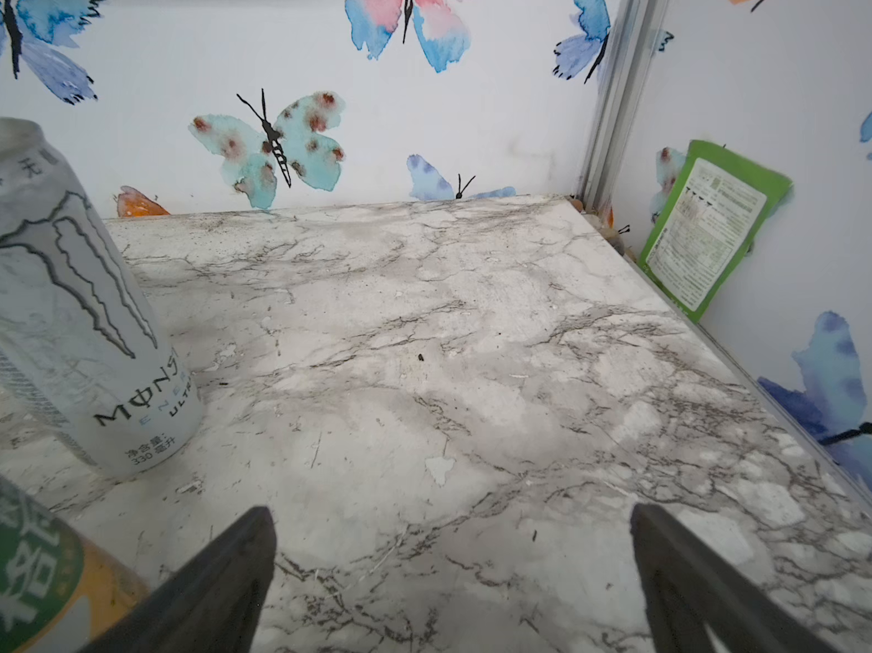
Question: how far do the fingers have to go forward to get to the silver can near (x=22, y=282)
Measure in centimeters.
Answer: about 5.4 cm

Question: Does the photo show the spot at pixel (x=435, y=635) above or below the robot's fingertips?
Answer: below

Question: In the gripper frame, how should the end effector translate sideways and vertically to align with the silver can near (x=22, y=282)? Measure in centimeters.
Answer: left: 14.4 cm and up: 4.2 cm

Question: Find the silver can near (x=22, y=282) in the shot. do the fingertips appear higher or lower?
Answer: lower

